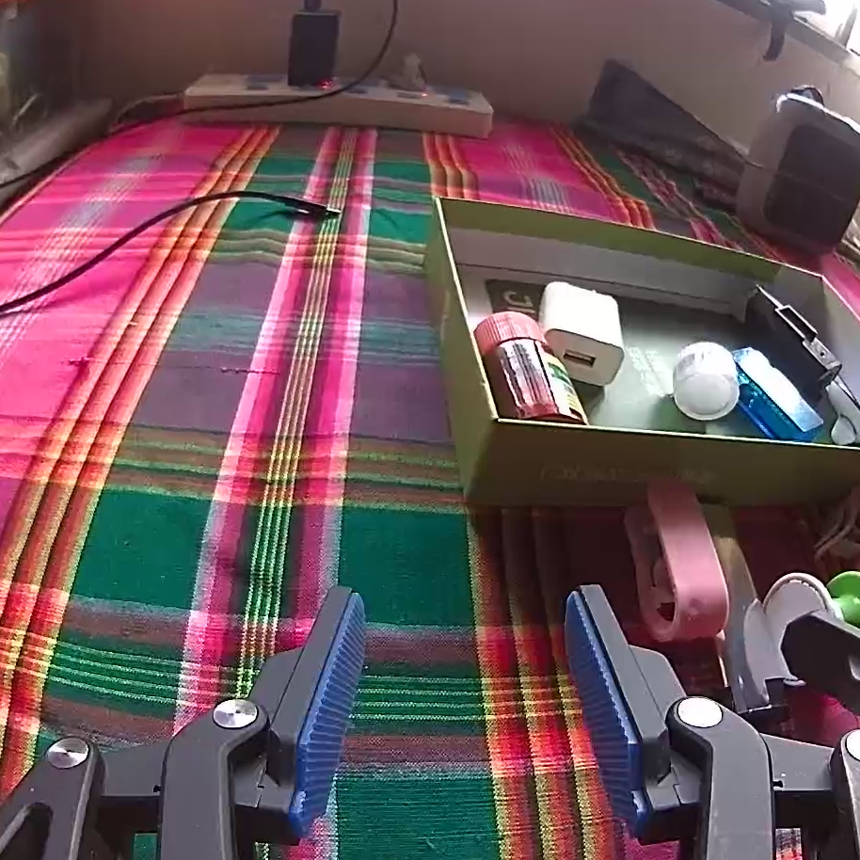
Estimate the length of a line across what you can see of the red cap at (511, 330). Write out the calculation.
Real span ~ 2.2 cm
Opposite edges: (474, 338), (539, 325)
Span in pixels = sqrt((539 - 474)**2 + (338 - 325)**2) = 66 px
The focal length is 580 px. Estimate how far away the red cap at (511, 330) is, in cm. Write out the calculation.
Depth = focal length * real span / span in pixels = 580 * 2.2 / 66 = 19.3 cm
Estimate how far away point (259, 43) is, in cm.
42.5
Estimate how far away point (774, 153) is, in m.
0.374
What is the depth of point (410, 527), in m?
0.166
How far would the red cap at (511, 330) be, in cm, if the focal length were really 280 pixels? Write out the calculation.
Depth = focal length * real span / span in pixels = 280 * 2.2 / 66 = 9.3 cm
